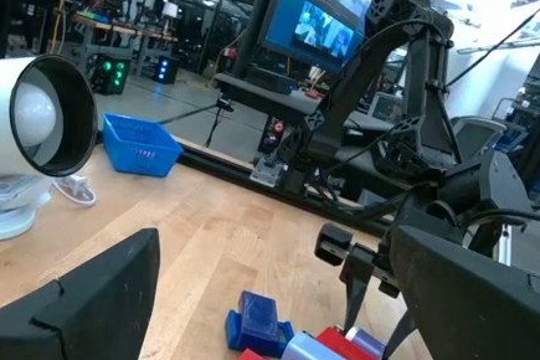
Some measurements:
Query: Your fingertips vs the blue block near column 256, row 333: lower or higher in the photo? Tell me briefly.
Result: In the photo, the fingertips appear higher than the blue block near column 256, row 333.
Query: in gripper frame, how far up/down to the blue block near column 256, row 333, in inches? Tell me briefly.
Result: Shift 7.4 inches down.
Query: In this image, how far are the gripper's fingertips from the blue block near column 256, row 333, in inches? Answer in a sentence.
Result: The blue block near column 256, row 333 is located 10.0 inches from the end effector's fingertips.
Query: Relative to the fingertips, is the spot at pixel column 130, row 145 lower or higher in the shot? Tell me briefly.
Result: In the shot, the spot at pixel column 130, row 145 appears higher than the fingertips.
